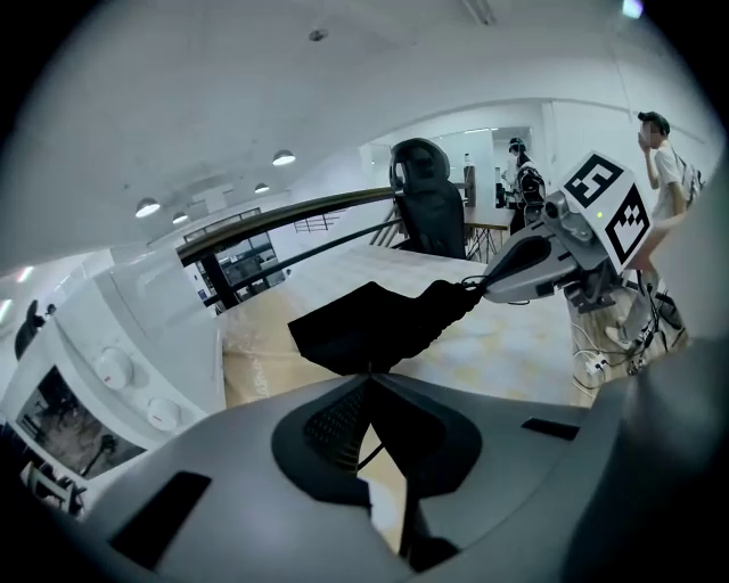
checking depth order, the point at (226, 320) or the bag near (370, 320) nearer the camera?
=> the bag near (370, 320)
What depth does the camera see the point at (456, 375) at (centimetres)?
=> around 20.5 centimetres
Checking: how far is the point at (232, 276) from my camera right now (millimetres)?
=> around 5514 millimetres
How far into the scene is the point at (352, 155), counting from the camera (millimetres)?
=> around 3378 millimetres
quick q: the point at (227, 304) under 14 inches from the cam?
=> nope
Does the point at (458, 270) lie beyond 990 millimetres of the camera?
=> nope
